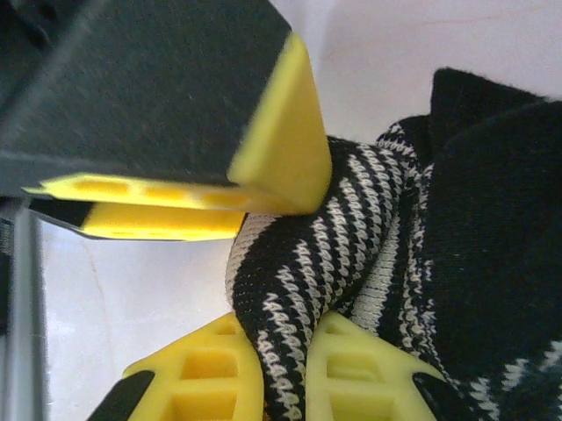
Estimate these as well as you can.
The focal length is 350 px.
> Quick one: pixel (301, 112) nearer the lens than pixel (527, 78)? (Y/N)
Y
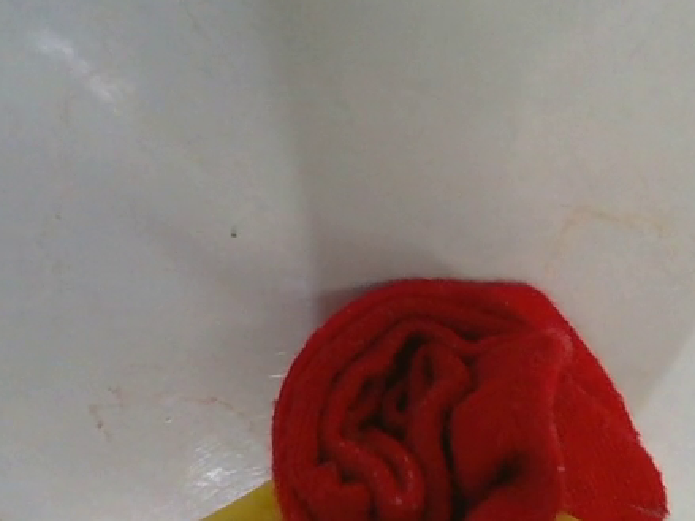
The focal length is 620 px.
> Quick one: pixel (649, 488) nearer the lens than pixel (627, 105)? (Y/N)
N
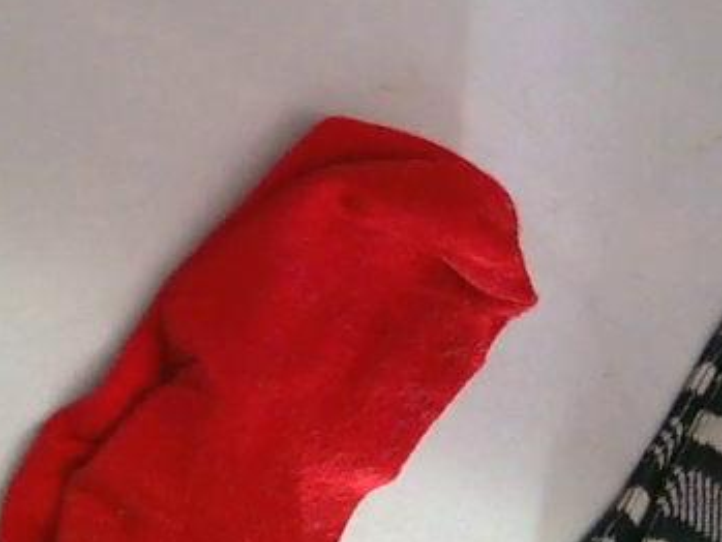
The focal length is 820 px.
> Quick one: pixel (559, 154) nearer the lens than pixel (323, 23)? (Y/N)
N
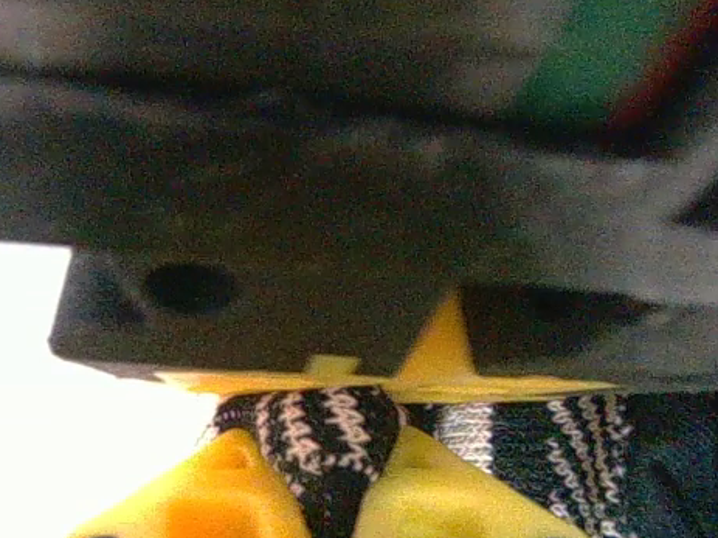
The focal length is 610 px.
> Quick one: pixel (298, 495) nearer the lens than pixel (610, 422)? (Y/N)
Y
